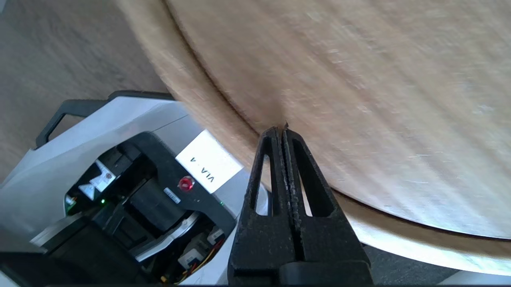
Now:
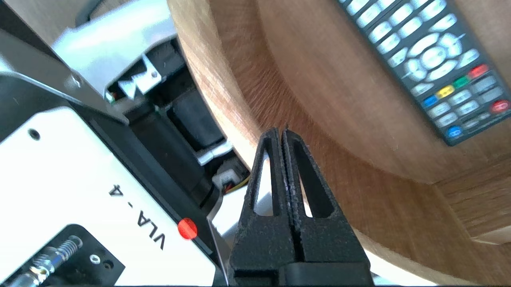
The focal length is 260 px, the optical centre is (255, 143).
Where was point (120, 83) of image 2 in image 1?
[80, 186]
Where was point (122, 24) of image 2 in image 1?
[72, 142]
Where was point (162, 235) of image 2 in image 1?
out of view
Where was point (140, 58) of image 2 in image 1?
[94, 164]
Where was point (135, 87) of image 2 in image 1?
[94, 187]
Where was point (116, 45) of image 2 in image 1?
[69, 159]
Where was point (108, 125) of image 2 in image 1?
[24, 261]
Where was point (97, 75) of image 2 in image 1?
[57, 186]
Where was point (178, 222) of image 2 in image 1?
out of view
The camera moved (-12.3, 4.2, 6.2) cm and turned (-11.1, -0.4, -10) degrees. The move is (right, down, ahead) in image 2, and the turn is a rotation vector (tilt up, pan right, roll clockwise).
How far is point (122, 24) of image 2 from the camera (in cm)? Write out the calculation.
Same point in image 1: (72, 142)
Lens distortion: small
Corrected for the turn = (72, 142) rotated by (11.1, 0.4, 10) degrees = (76, 58)
Disparity in x = 76 - 122 = -46 px
Pixels from centre = 76 - 255 = -179 px
Depth = (focal length * move right - pixels from centre * move ahead) / disparity = (260 * (-12.3) - (-179) * 6.2) / (-46) = (-3198 - (-1109.8)) / (-46) = -2088.2 / (-46) = 45.4 cm
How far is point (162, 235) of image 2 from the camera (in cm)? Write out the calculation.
Same point in image 1: out of view, so can't triangulate
Estimated depth: about 20.9 cm
